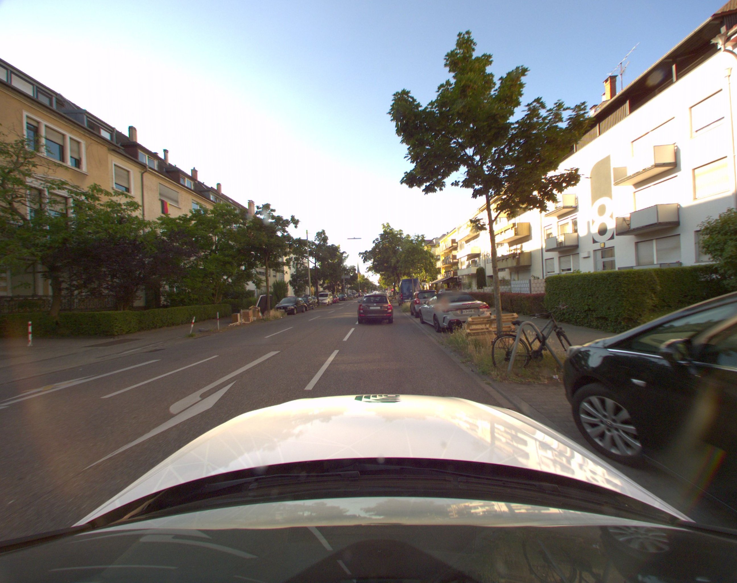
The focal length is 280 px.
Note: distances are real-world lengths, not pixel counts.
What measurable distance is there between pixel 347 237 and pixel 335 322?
1966 centimetres

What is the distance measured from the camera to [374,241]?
40.4m

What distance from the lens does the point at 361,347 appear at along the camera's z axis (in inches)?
302

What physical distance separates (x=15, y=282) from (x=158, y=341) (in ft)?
31.0

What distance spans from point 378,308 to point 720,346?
11.1 meters

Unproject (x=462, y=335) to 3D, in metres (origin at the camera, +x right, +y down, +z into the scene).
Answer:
(2.30, 1.16, 7.15)

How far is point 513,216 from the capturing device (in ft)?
24.9

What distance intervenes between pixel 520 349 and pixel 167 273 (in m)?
15.9

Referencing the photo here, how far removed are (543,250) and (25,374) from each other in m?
29.4

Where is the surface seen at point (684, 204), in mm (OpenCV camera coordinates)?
(14405, -3902, 12786)

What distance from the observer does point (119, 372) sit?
249 inches

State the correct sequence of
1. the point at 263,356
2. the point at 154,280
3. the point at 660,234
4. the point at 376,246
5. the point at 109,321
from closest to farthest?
1. the point at 263,356
2. the point at 109,321
3. the point at 154,280
4. the point at 660,234
5. the point at 376,246

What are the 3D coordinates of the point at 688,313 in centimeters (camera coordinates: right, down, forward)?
(212, 16, 186)

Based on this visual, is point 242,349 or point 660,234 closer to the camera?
point 242,349

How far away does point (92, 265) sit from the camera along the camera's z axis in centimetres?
1133

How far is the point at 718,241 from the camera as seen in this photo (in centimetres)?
920

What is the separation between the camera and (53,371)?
699 centimetres

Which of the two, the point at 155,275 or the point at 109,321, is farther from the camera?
the point at 155,275

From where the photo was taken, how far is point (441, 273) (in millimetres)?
60285

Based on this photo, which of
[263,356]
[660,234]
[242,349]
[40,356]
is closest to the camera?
[263,356]

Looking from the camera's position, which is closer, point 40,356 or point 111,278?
point 40,356

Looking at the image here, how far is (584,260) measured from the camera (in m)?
19.2

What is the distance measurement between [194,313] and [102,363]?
9.49m
